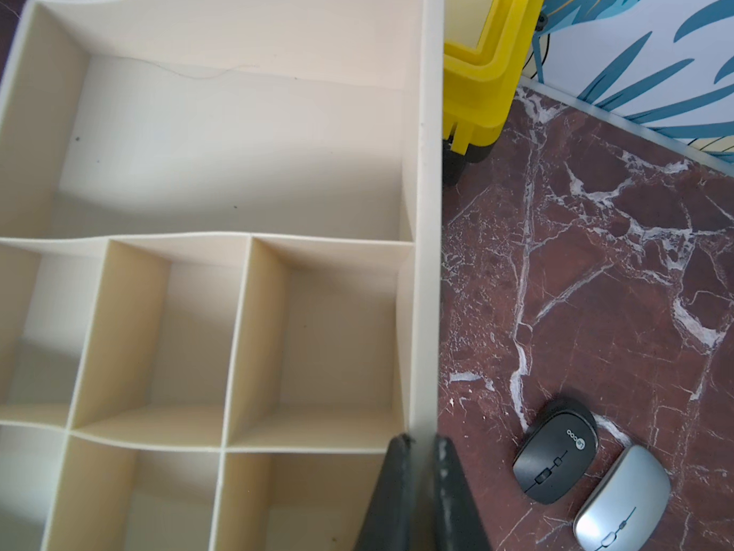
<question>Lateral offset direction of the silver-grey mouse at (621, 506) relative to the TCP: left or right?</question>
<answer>Right.</answer>
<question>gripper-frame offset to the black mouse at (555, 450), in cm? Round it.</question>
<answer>13 centimetres right, then 23 centimetres down, then 17 centimetres forward.</answer>
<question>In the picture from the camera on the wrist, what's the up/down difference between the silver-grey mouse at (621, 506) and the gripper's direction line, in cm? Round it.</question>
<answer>28 centimetres down.</answer>
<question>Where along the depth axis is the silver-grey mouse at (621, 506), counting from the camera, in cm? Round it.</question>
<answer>35 centimetres.</answer>
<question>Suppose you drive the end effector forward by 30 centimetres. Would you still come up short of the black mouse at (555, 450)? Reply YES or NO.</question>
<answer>NO.</answer>
